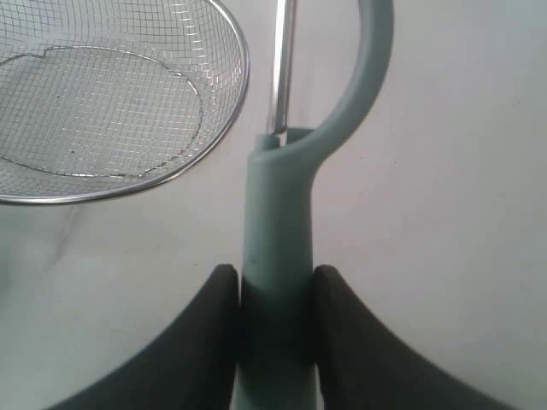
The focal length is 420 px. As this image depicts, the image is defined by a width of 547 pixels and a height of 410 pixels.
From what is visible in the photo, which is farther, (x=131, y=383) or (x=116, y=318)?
(x=116, y=318)

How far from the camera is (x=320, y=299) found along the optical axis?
9.6cm

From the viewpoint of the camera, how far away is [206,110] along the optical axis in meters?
0.364

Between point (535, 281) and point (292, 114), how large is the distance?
0.709 feet

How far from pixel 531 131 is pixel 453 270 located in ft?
0.430

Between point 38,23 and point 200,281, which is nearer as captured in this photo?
point 200,281

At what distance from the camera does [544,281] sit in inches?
11.40

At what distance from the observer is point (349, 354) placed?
0.073 meters

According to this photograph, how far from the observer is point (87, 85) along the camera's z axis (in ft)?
1.252

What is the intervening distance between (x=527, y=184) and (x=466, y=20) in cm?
15.9

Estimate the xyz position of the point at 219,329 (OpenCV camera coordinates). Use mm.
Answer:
(-12, 31, 91)

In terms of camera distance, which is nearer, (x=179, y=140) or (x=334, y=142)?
(x=334, y=142)

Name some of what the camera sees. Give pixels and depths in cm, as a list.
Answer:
- handle (278,214): 10.3 cm

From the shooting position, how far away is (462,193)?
318 mm

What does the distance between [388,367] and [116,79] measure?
1.229 ft

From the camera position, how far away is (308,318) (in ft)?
0.338

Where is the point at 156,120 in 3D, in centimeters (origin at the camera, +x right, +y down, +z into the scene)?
(-10.0, -5.8, 36.3)

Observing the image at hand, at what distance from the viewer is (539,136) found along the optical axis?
0.330 meters
